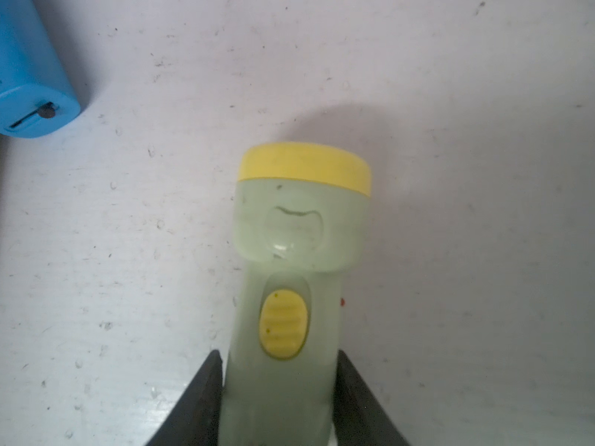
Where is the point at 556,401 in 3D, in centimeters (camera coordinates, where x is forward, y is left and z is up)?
(10.4, -9.7, -6.3)

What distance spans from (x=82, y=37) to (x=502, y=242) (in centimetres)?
22.0

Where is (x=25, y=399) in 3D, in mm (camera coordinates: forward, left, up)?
(108, 128, -77)

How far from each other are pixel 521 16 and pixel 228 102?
0.437 feet

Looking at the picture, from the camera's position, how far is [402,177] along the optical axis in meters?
0.112

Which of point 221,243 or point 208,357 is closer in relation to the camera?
point 208,357

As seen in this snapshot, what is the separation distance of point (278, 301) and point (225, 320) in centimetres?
5.0

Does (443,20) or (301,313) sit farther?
(443,20)

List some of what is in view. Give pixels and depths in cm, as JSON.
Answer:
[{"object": "pale green flashlight", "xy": [293, 239], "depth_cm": 6.9}, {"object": "blue flashlight", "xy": [12, 68], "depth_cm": 9.3}]

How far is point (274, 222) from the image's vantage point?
0.070m

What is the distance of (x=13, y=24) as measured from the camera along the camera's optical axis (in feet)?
0.316

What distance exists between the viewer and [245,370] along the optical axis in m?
0.073

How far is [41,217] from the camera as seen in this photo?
0.114 meters

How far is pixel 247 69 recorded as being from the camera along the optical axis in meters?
0.117

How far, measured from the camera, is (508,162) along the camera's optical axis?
0.111 m

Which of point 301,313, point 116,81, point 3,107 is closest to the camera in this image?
point 301,313

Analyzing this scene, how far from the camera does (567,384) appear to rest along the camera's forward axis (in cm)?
10.4

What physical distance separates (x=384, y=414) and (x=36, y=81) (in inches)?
6.73
